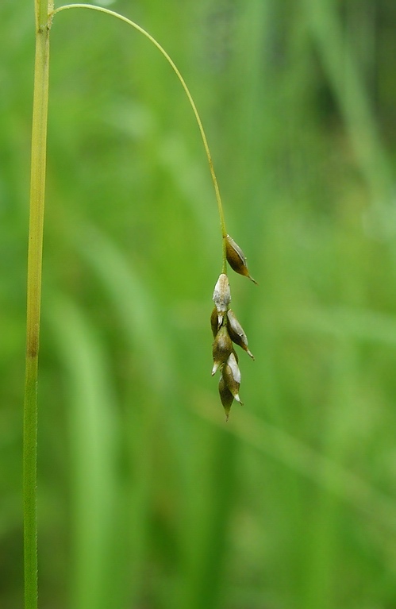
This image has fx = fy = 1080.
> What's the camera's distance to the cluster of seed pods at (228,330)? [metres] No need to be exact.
0.08m.
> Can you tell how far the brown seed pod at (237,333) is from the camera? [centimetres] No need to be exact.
8cm.
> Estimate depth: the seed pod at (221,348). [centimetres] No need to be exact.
8cm.
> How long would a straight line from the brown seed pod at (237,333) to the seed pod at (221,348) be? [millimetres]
2mm.
